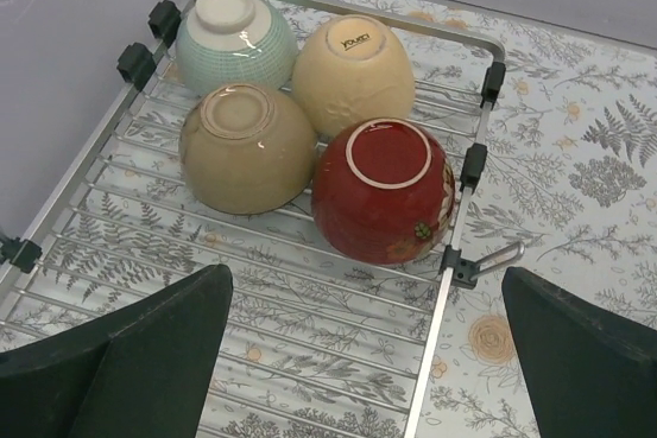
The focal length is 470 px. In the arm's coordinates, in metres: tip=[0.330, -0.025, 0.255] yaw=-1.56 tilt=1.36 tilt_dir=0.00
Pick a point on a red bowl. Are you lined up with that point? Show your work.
Red bowl: pixel (383, 191)
Going straight down, the gripper lands at: (344, 385)
Error right in the picture ≈ 0.018 m
Error up in the picture ≈ 0.108 m
Picture right, in the arm's axes = (cos(yaw), sin(yaw)) = (cos(-1.56), sin(-1.56)) = (0.011, -1.000)
Picture up, in the arm's axes = (-sin(yaw), cos(yaw)) = (1.000, 0.011)
Move = error right · picture right + error up · picture up = 0.018 · (0.011, -1.000) + 0.108 · (1.000, 0.011) = (0.108, -0.017) m
Goal = tip + move = (0.330, -0.025) + (0.108, -0.017) = (0.438, -0.042) m
Distance to move = √(0.108² + (-0.017)²) = 0.109 m
Lined up (within 0.02 m)? 0.109 ≥ 0.02, so no
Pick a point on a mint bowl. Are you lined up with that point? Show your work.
Mint bowl: pixel (234, 42)
Going straight down, the gripper lands at: (344, 385)
Error right in the picture ≈ -0.102 m
Error up in the picture ≈ 0.255 m
Picture right, in the arm's axes = (cos(yaw), sin(yaw)) = (cos(-1.56), sin(-1.56)) = (0.011, -1.000)
Picture up, in the arm's axes = (-sin(yaw), cos(yaw)) = (1.000, 0.011)
Move = error right · picture right + error up · picture up = -0.102 · (0.011, -1.000) + 0.255 · (1.000, 0.011) = (0.254, 0.105) m
Goal = tip + move = (0.330, -0.025) + (0.254, 0.105) = (0.584, 0.080) m
Distance to move = √(0.254² + 0.105²) = 0.275 m
Lined up (within 0.02 m)? 0.275 ≥ 0.02, so no
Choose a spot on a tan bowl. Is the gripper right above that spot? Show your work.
Tan bowl: pixel (246, 146)
Going straight down, the gripper lands at: (344, 385)
Error right in the picture ≈ -0.077 m
Error up in the picture ≈ 0.146 m
Picture right, in the arm's axes = (cos(yaw), sin(yaw)) = (cos(-1.56), sin(-1.56)) = (0.011, -1.000)
Picture up, in the arm's axes = (-sin(yaw), cos(yaw)) = (1.000, 0.011)
Move = error right · picture right + error up · picture up = -0.077 · (0.011, -1.000) + 0.146 · (1.000, 0.011) = (0.145, 0.079) m
Goal = tip + move = (0.330, -0.025) + (0.145, 0.079) = (0.475, 0.054) m
Distance to move = √(0.145² + 0.079²) = 0.165 m
Lined up (within 0.02 m)? 0.165 ≥ 0.02, so no
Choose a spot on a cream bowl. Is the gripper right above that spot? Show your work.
Cream bowl: pixel (355, 75)
Going straight down, the gripper lands at: (344, 385)
Error right in the picture ≈ -0.002 m
Error up in the picture ≈ 0.213 m
Picture right, in the arm's axes = (cos(yaw), sin(yaw)) = (cos(-1.56), sin(-1.56)) = (0.011, -1.000)
Picture up, in the arm's axes = (-sin(yaw), cos(yaw)) = (1.000, 0.011)
Move = error right · picture right + error up · picture up = -0.002 · (0.011, -1.000) + 0.213 · (1.000, 0.011) = (0.213, 0.004) m
Goal = tip + move = (0.330, -0.025) + (0.213, 0.004) = (0.543, -0.021) m
Distance to move = √(0.213² + 0.004²) = 0.213 m
Lined up (within 0.02 m)? 0.213 ≥ 0.02, so no
